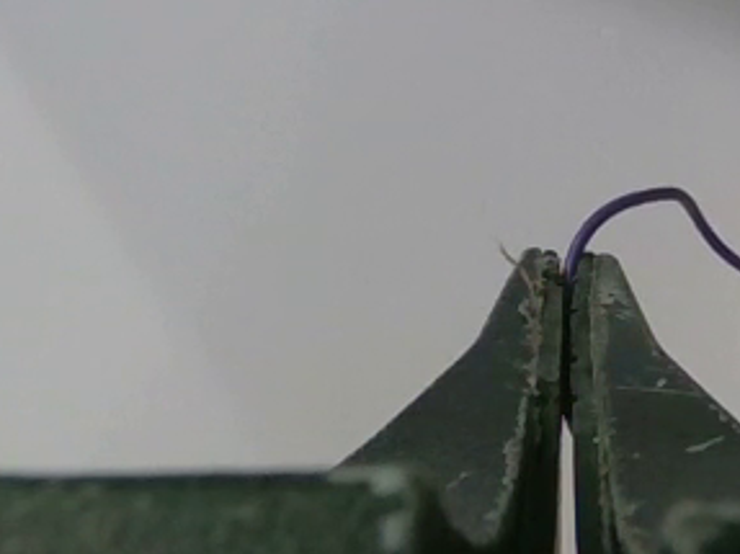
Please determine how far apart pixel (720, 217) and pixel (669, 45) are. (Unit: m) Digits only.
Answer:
0.168
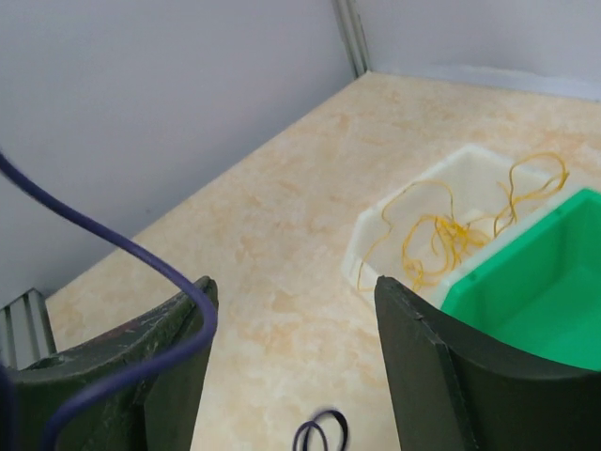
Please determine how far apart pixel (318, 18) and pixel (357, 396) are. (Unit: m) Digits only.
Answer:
0.683
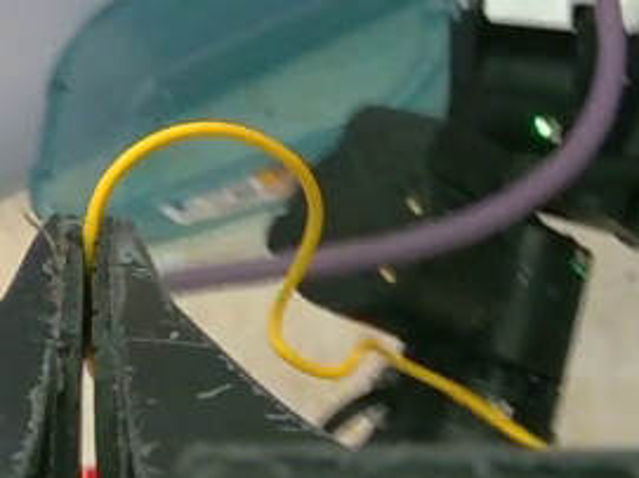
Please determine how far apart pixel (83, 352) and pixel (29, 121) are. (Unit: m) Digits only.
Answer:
0.946
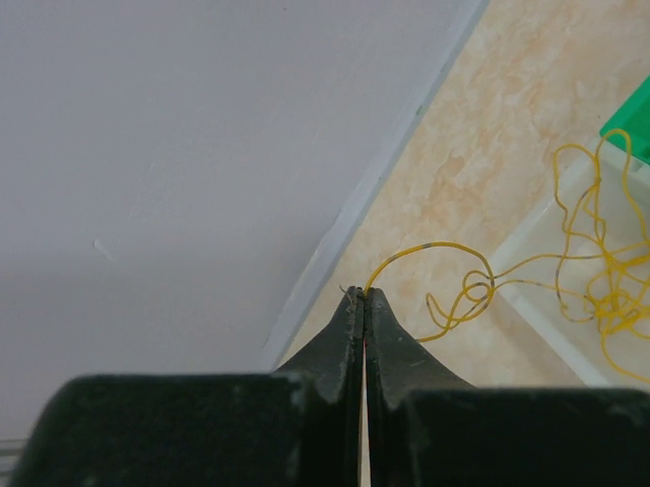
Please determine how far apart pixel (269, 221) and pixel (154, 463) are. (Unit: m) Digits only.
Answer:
0.508
